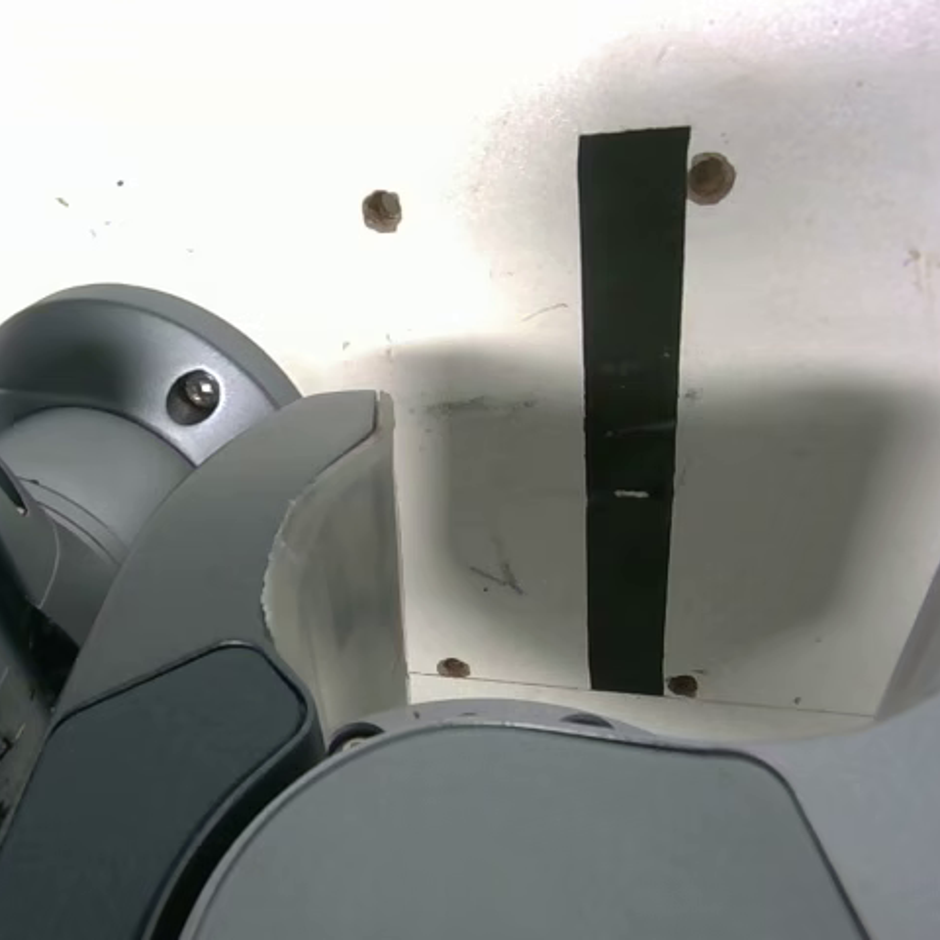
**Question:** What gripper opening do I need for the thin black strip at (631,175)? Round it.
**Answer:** Roughly 2 cm.

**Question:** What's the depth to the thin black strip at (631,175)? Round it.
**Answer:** Roughly 15 cm.

